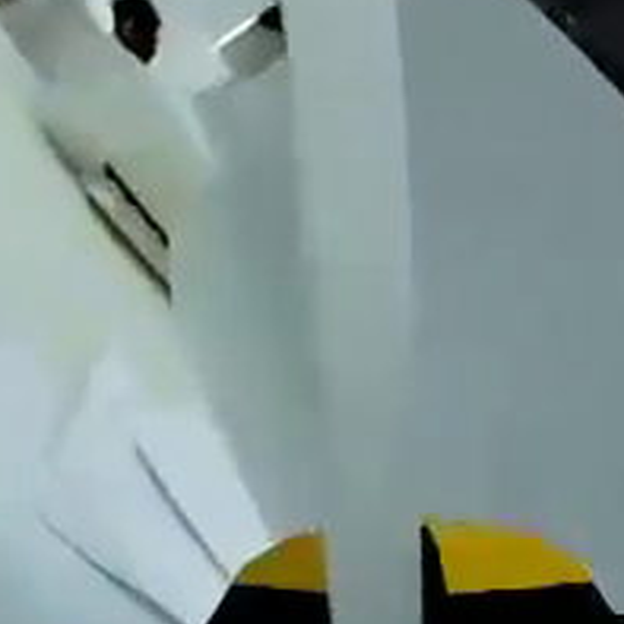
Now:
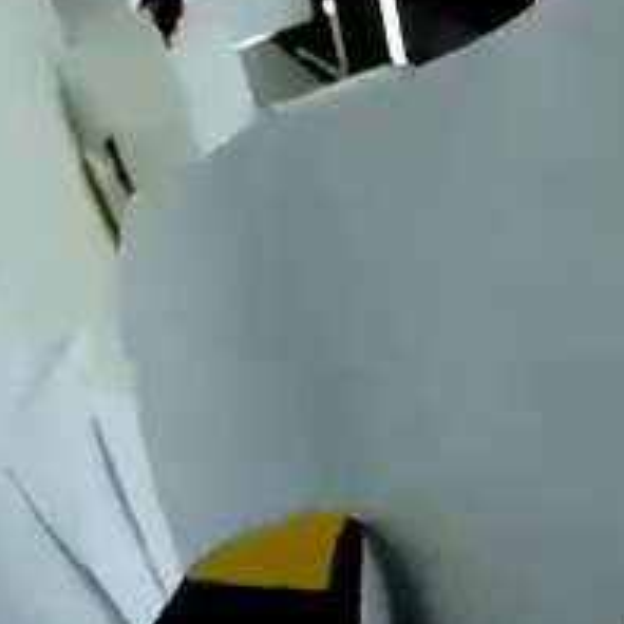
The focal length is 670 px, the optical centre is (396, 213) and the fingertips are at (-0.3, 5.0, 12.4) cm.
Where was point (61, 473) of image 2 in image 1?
[103, 507]
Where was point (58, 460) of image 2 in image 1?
[98, 495]
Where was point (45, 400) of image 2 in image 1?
[76, 437]
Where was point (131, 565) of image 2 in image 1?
[197, 579]
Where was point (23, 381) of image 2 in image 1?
[47, 424]
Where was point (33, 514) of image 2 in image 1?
[77, 555]
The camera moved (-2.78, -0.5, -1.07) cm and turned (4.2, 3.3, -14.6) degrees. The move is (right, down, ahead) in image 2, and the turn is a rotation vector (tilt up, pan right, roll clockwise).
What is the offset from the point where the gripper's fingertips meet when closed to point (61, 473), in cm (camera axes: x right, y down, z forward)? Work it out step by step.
In image 1: (103, 507)
Lens distortion: noticeable, but triangulation still works here
With the camera's turn undone = (103, 507) rotated by (-4.2, -3.3, 14.6) degrees = (-30, 482)
Disparity in x = -30 − 61 = -91 px
Pixels from centre = -30 − 396 = -426 px
Depth = (focal length × move right − pixels from centre × move ahead) ÷ disparity = (670 × (-2.78) − (-426) × (-1.07)) ÷ (-91) = (-1862.6 − 455.82) ÷ (-91) = -2318.42 ÷ (-91) = 25.5 cm
Right of the camera ≈ -14.9 cm
Down from the camera ≈ 11.6 cm
From the fingertips = (right, down, depth) − fingertips = (-14.9, 11.6, 25.5) − (-0.3, 5.0, 12.4) = (-14.6, 6.6, 13.1) cm
Between the fingers? no
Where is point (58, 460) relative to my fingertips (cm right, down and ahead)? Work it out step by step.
In image 1: (98, 495)
Lens distortion: noticeable, but triangulation still works here
With the camera's turn undone = (98, 495) rotated by (-4.2, -3.3, 14.6) degrees = (-32, 468)
Disparity in x = -32 − 58 = -90 px
Pixels from centre = -32 − 396 = -428 px
Depth = (focal length × move right − pixels from centre × move ahead) ÷ disparity = (670 × (-2.78) − (-428) × (-1.07)) ÷ (-90) = (-1862.6 − 457.96) ÷ (-90) = -2320.56 ÷ (-90) = 25.8 cm
Right of the camera ≈ -15.2 cm
Down from the camera ≈ 11.1 cm
From the fingertips = (right, down, depth) − fingertips = (-15.2, 11.1, 25.8) − (-0.3, 5.0, 12.4) = (-14.9, 6.1, 13.4) cm
Between the fingers? no
